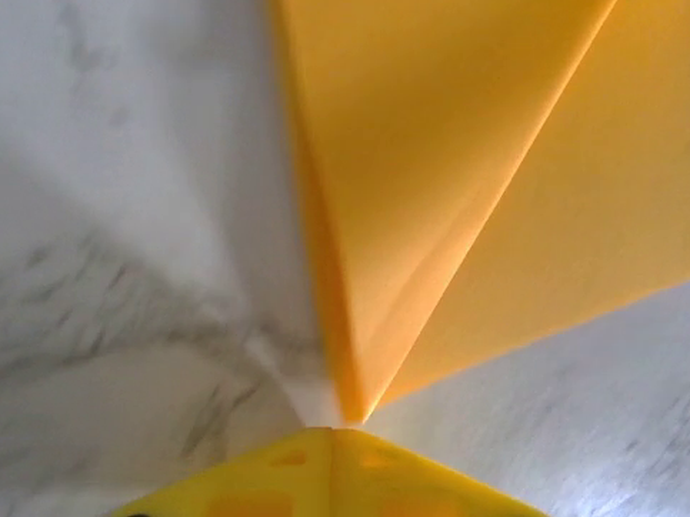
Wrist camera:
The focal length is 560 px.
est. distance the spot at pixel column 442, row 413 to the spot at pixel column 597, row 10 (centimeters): 7.1
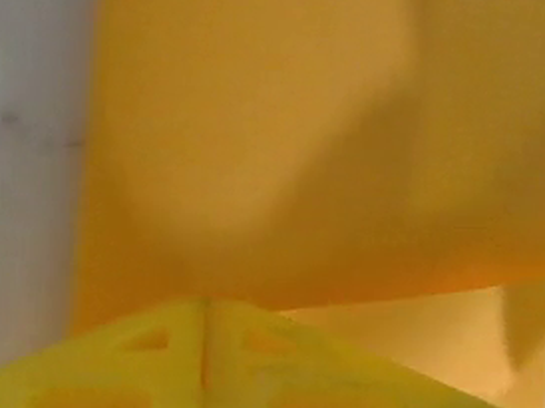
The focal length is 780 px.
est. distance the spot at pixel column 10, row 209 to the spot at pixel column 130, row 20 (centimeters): 2.6
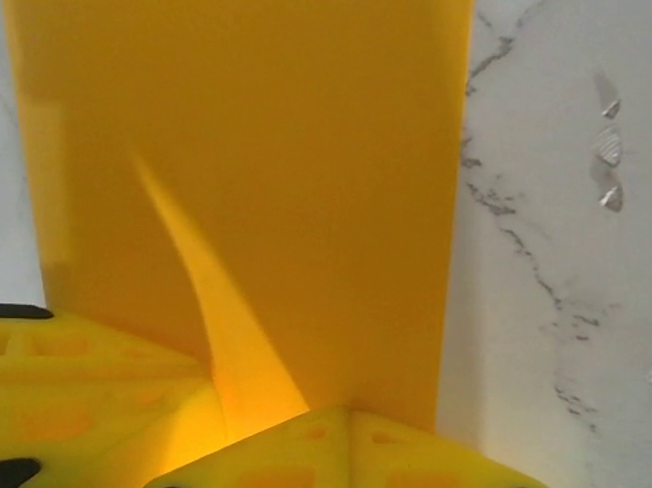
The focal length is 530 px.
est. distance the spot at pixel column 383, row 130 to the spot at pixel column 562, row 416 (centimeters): 4.6
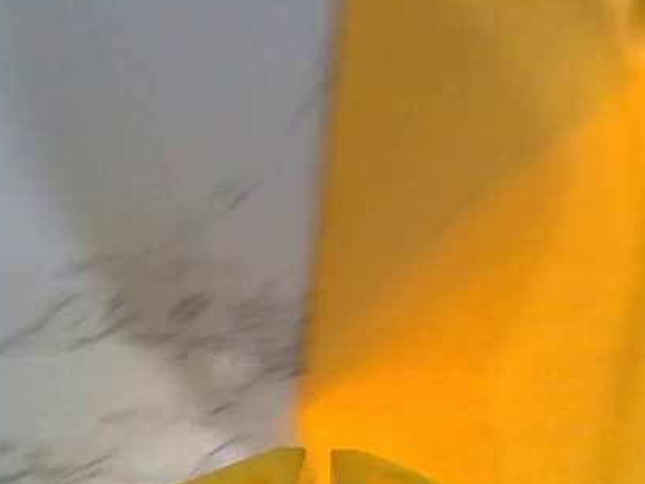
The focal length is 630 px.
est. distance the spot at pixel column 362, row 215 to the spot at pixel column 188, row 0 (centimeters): 4.3
